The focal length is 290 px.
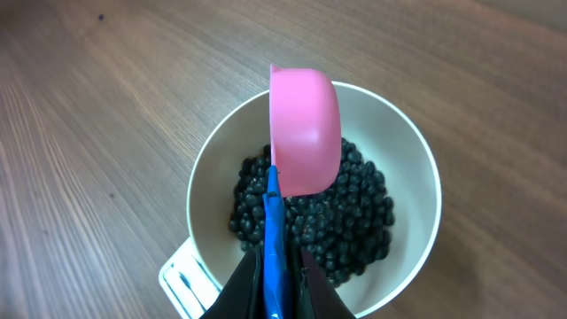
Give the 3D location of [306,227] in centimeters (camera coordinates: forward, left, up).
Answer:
(23.3, -2.1, -5.5)

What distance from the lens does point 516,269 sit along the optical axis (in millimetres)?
229

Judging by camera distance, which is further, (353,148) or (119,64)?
(119,64)

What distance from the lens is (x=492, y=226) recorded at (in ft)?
0.803

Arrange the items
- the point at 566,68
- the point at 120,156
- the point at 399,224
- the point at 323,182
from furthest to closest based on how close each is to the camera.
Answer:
the point at 120,156
the point at 566,68
the point at 399,224
the point at 323,182

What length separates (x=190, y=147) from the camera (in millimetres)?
354

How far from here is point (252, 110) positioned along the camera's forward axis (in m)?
0.233

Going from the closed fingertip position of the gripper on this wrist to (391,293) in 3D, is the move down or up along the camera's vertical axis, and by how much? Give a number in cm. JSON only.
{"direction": "down", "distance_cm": 3.9}

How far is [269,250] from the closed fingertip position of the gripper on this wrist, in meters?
0.020

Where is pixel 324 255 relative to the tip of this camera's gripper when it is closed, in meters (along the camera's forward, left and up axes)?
(0.125, -0.034, -0.039)

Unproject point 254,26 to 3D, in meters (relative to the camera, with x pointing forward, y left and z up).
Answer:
(0.413, 0.037, 0.192)

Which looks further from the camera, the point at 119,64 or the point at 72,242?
the point at 119,64

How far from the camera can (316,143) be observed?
13.2cm

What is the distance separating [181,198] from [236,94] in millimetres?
146

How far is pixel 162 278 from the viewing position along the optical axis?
0.277 metres

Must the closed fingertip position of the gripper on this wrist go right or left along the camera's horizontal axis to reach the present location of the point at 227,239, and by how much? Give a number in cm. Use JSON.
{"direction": "left", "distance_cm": 4.2}

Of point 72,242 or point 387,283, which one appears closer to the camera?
point 387,283

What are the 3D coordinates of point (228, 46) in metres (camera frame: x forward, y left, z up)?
(0.409, 0.075, 0.160)

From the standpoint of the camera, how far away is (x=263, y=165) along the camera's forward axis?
248 millimetres

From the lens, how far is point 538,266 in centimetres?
22.7

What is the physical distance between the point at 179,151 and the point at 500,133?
1.137 ft

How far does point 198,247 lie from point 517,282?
24.9 centimetres

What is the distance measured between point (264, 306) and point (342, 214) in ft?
0.559

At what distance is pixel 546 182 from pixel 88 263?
466 mm

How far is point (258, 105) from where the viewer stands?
23.2 centimetres

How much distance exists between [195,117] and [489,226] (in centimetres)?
33.5

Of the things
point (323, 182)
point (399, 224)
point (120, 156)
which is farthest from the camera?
point (120, 156)
